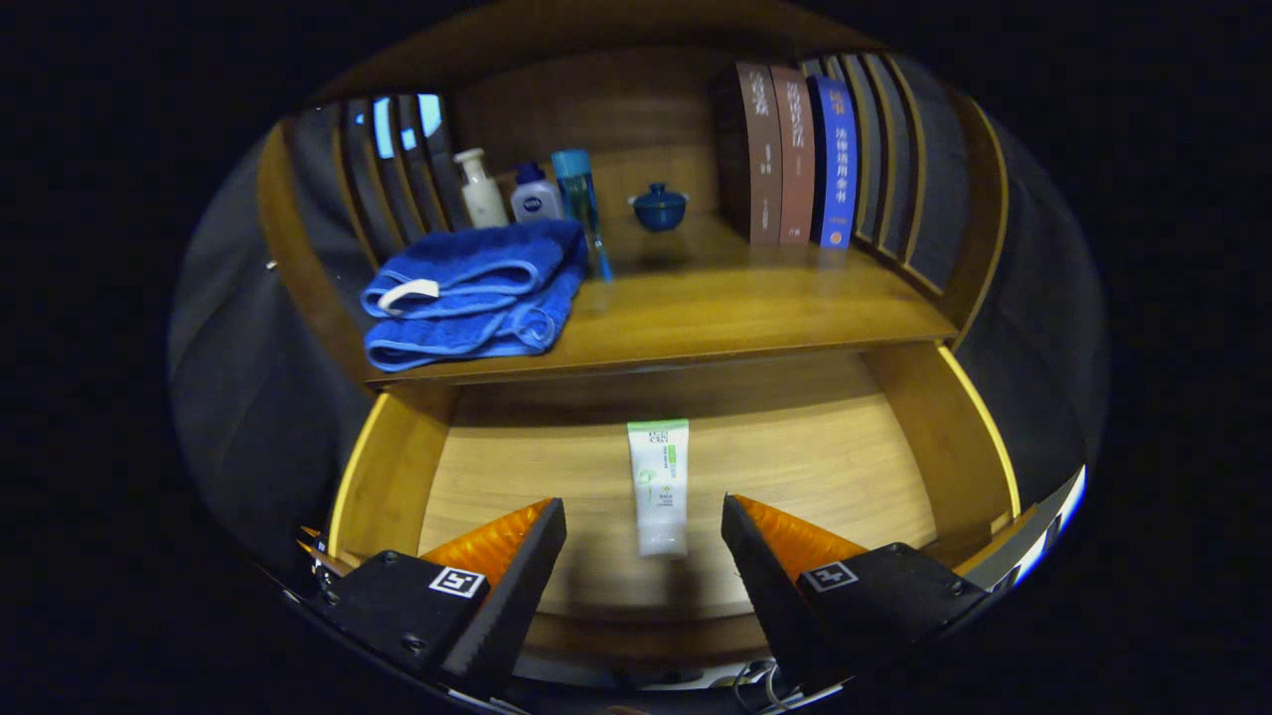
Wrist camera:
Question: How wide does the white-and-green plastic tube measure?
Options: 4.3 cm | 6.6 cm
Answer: 4.3 cm

